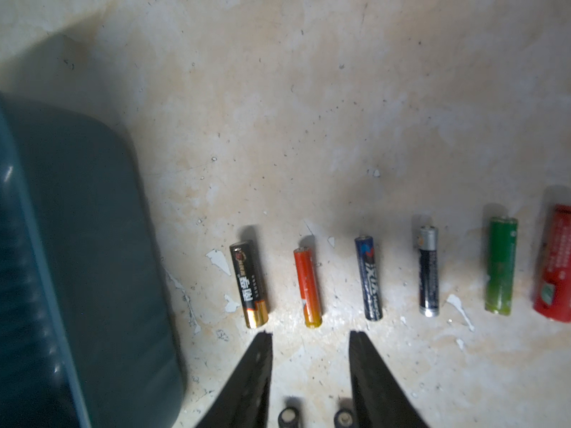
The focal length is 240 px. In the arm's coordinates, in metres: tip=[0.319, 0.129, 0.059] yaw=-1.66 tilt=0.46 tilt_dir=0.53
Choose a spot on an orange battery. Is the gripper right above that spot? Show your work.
Orange battery: pixel (303, 253)
Spot straight below the gripper: (332, 293)
Offset right in the image ≈ -0.015 m
Offset up in the image ≈ 0.025 m
Image right, in the arm's axes = (cos(yaw), sin(yaw)) = (cos(-1.66), sin(-1.66)) = (-0.089, -0.996)
Image up, in the arm's axes = (-sin(yaw), cos(yaw)) = (0.996, -0.089)
Move = offset right × image right + offset up × image up = -0.015 × (-0.089, -0.996) + 0.025 × (0.996, -0.089) = (0.026, 0.013) m
New position = tip + move = (0.319, 0.129) + (0.026, 0.013) = (0.345, 0.142) m
Distance to move = √(0.026² + 0.013²) = 0.029 m
Lined up (within 0.02 m)? 0.029 ≥ 0.02, so no
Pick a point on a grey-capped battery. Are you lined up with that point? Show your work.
Grey-capped battery: pixel (429, 293)
Spot straight below the gripper: (332, 293)
Offset right in the image ≈ 0.049 m
Offset up in the image ≈ 0.010 m
Image right, in the arm's axes = (cos(yaw), sin(yaw)) = (cos(-1.66), sin(-1.66)) = (-0.089, -0.996)
Image up, in the arm's axes = (-sin(yaw), cos(yaw)) = (0.996, -0.089)
Move = offset right × image right + offset up × image up = 0.049 × (-0.089, -0.996) + 0.010 × (0.996, -0.089) = (0.006, -0.050) m
New position = tip + move = (0.319, 0.129) + (0.006, -0.050) = (0.325, 0.079) m
Distance to move = √(0.006² + (-0.050)²) = 0.050 m
Lined up (within 0.02 m)? 0.050 ≥ 0.02, so no
